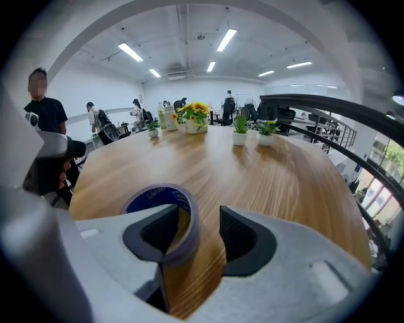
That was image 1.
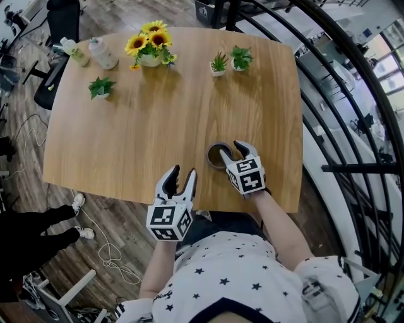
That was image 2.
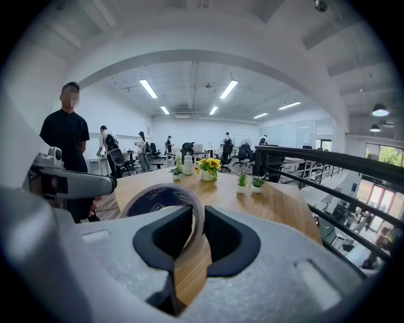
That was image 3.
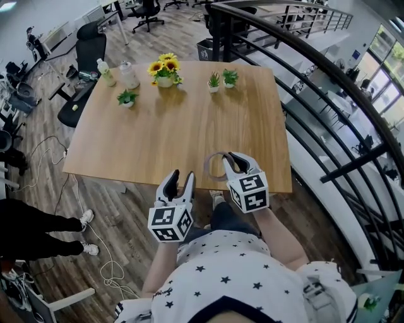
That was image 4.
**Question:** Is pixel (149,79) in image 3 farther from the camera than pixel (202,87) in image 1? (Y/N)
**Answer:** N

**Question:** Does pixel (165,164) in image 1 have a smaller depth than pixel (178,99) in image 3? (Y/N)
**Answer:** Y

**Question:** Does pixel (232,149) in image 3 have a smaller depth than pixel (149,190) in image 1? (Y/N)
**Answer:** N

